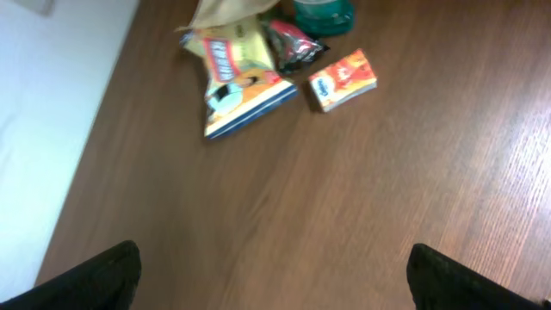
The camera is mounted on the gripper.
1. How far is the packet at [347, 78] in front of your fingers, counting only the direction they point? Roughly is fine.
29cm from the fingertips.
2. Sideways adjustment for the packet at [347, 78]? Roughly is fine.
It comes to 9cm to the right.
